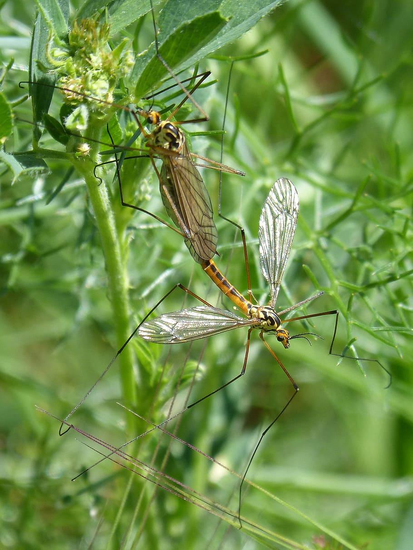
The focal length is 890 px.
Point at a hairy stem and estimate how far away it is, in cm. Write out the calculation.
Pixel: (111, 269)
Opposite edges: (91, 126), (131, 432)
Size in the image = √((131 − 91)² + (432 − 126)²) = 309 px
True size ≈ 3.1 cm
Depth = focal length × true size ÷ size in the image = 890 × 3.1 ÷ 309 = 8.9 cm
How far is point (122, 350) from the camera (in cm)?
9.1
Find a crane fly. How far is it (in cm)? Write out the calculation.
Pixel: (257, 315)
Opposite edges: (163, 422), (295, 189)
Size in the image = √((295 − 163)² + (422 − 189)²) = 268 px
True size ≈ 3.1 cm
Depth = focal length × true size ÷ size in the image = 890 × 3.1 ÷ 268 = 10.3 cm
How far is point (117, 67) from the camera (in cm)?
7.9
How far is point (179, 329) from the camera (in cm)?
9.2
